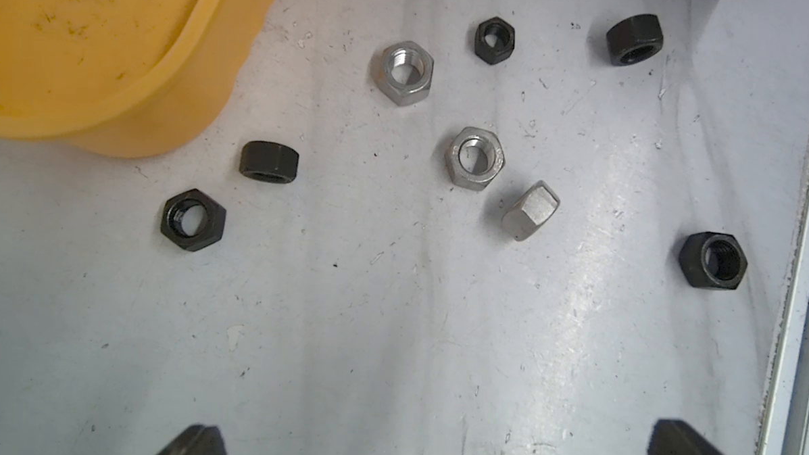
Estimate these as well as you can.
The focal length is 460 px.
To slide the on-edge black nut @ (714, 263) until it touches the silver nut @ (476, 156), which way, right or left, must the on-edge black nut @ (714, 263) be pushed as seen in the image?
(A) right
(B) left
(B)
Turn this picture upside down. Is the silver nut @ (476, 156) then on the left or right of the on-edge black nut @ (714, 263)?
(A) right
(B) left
(A)
